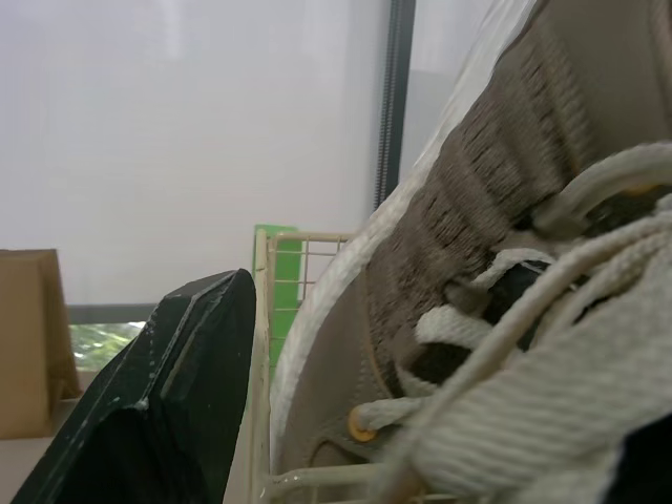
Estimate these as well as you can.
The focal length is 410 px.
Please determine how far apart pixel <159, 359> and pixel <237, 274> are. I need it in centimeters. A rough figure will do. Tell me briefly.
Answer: My estimate is 3 cm.
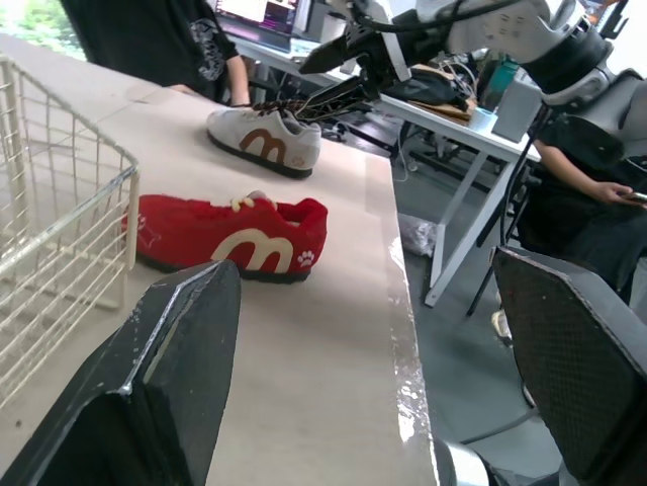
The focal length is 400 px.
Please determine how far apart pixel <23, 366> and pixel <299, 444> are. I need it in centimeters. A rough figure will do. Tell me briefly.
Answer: My estimate is 15 cm.
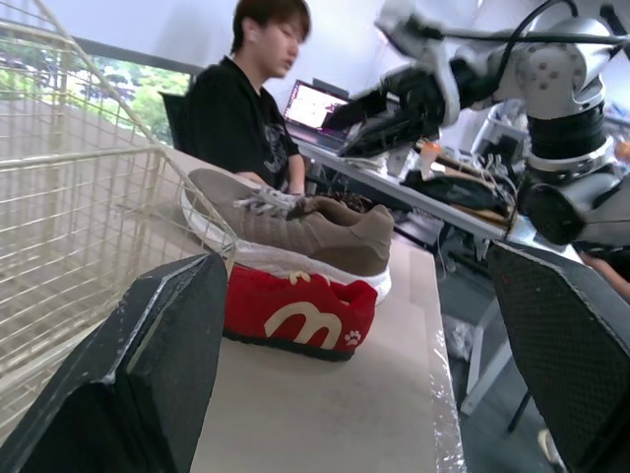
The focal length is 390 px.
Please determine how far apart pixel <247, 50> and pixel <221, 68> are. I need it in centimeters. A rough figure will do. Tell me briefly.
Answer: My estimate is 9 cm.
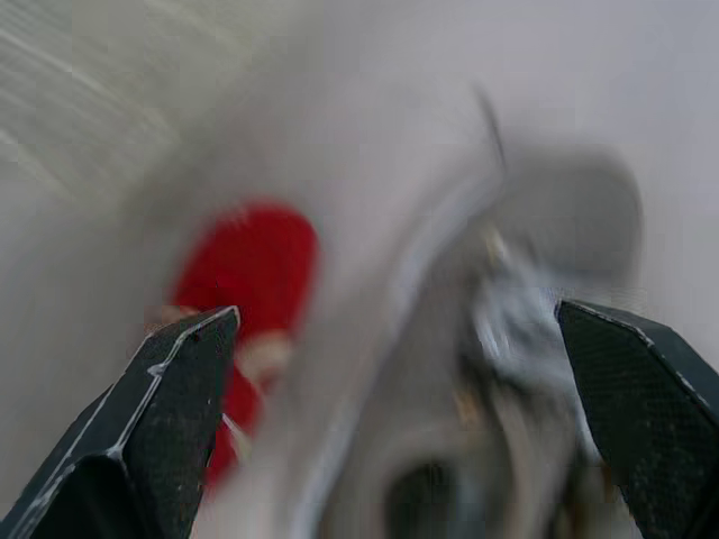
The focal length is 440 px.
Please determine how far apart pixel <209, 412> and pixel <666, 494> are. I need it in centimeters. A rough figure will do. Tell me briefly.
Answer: My estimate is 8 cm.
